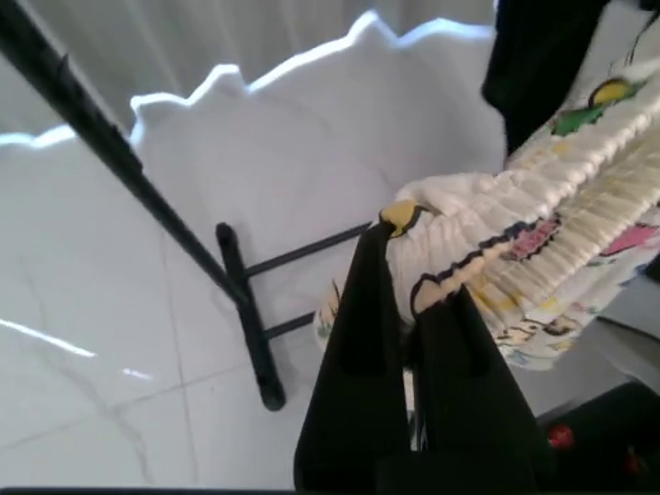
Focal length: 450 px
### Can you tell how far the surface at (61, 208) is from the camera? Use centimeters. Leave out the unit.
101.2

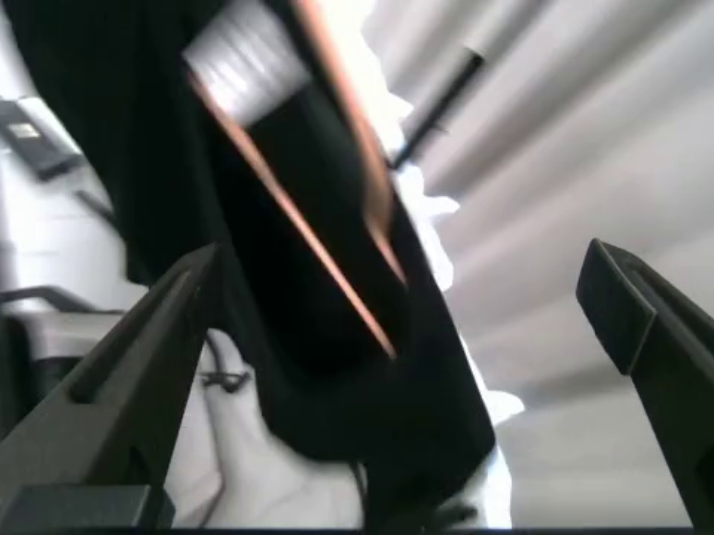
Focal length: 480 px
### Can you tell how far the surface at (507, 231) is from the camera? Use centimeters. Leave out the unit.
127.4

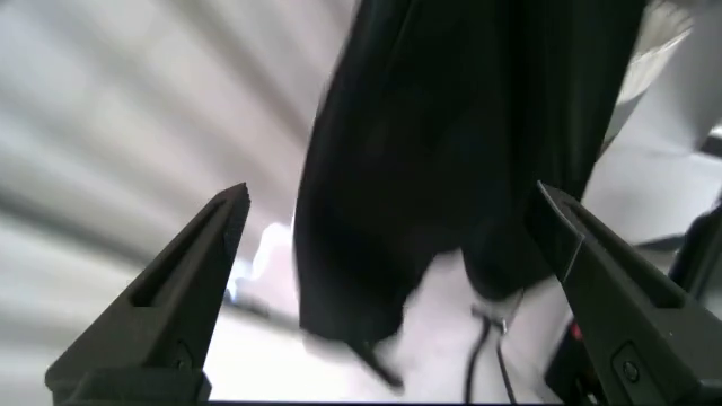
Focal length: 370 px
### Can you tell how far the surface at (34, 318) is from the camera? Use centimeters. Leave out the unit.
89.3

